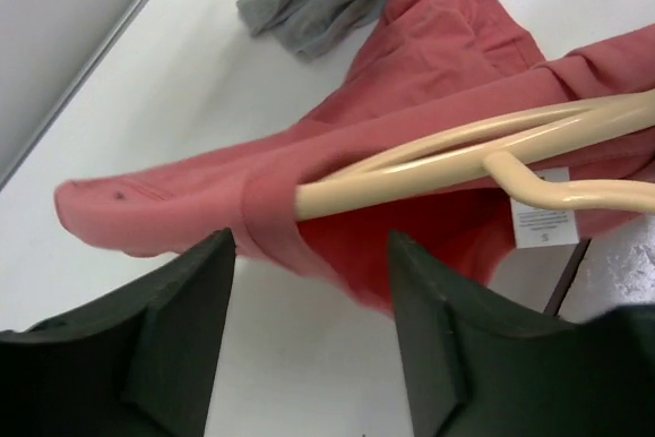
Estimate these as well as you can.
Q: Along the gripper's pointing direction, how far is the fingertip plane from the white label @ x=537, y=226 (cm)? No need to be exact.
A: 3 centimeters.
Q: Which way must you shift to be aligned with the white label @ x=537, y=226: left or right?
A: Right.
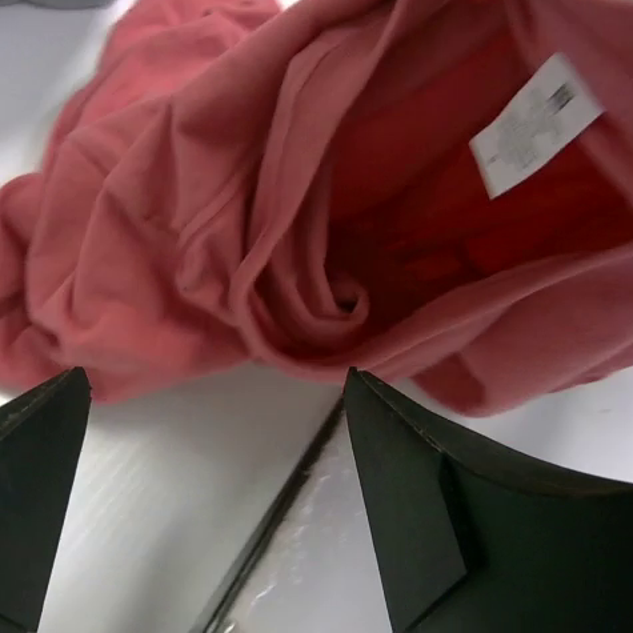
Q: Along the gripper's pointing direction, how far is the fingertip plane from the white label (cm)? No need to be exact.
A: 7 centimeters.
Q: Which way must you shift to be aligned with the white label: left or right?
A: Right.
